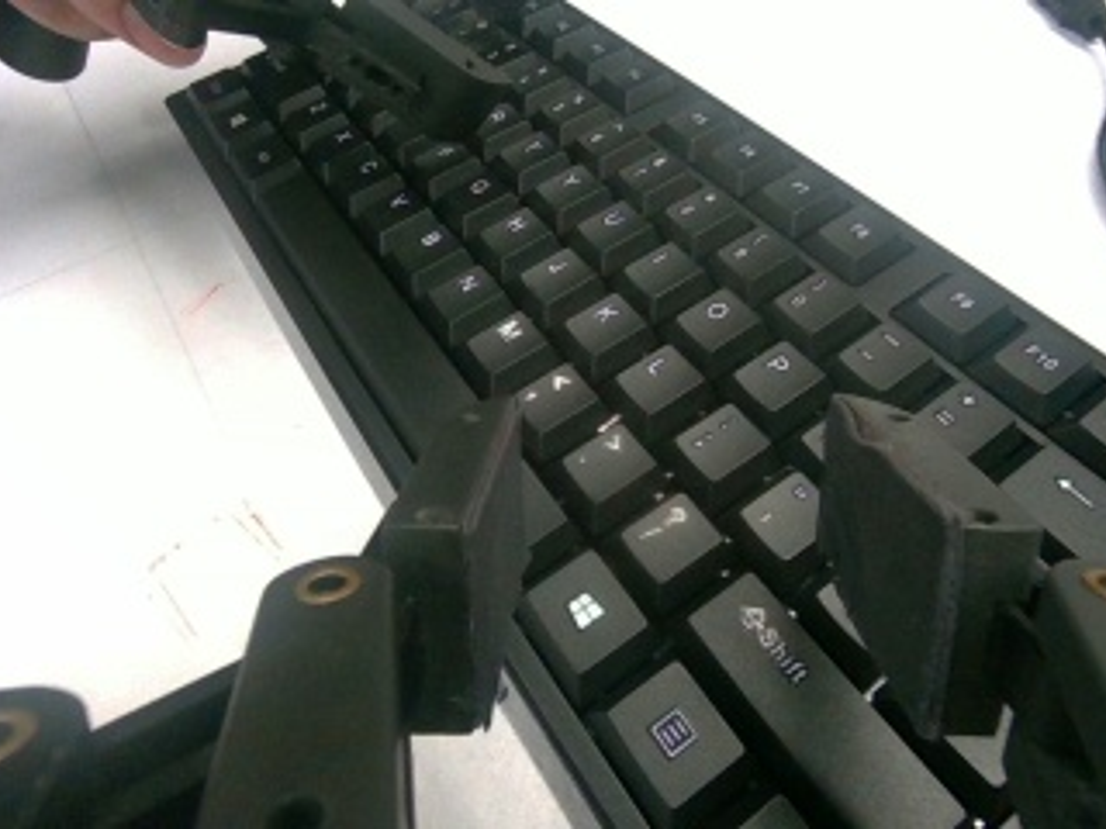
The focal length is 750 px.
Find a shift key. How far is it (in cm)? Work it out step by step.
Location: (824, 737)
Endpoints: (772, 765), (855, 692)
Size in pixels = √((855 - 772)² + (765 - 692)²) = 111 px
Physical size ≈ 1.6 cm
Distance from the camera = focal length · physical size / size in pixels = 750 · 1.6 / 111 = 10.8 cm
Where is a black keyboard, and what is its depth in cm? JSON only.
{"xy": [610, 264], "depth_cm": 17.2}
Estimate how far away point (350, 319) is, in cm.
17.1
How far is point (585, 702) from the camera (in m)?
0.120
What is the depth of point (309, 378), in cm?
18.5
